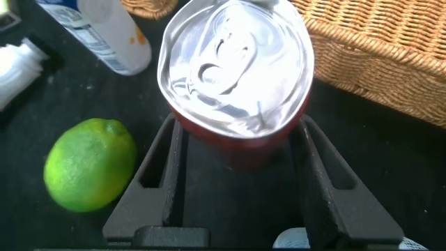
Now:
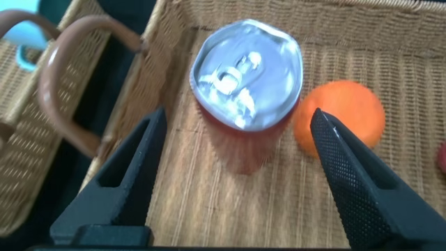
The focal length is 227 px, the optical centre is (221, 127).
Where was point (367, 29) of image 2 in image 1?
out of view
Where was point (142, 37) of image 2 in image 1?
out of view
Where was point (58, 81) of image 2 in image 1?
out of view
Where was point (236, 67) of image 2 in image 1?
moved
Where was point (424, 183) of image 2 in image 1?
out of view
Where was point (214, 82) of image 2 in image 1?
moved
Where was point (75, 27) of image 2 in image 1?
out of view
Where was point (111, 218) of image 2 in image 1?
on the gripper
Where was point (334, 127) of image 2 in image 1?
on the gripper
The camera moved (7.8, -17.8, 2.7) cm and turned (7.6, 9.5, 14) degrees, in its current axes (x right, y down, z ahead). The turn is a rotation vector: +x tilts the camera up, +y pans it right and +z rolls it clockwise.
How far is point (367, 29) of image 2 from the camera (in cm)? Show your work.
Match in image 1: out of view, so can't triangulate
Estimated depth: about 25.0 cm
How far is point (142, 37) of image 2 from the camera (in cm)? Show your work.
Match in image 1: out of view, so can't triangulate
Estimated depth: about 21.8 cm
